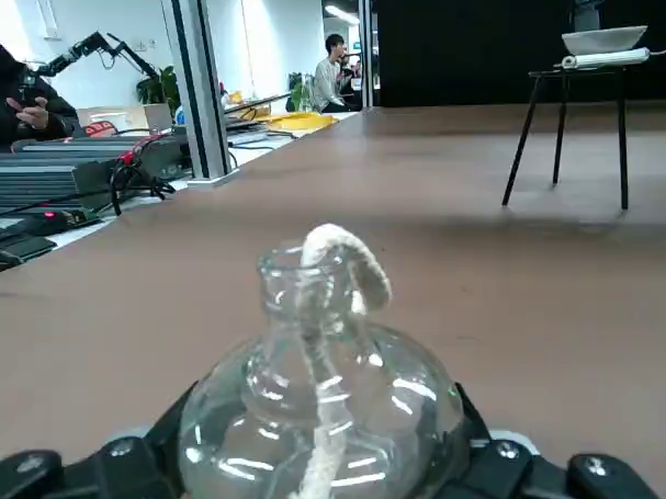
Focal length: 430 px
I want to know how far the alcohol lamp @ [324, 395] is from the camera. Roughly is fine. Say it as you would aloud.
Ten centimetres.

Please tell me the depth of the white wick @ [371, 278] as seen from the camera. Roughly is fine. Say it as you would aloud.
Thirteen centimetres.

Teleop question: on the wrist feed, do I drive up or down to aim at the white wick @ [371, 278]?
Up.

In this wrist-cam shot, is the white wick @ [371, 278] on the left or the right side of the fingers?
Right.

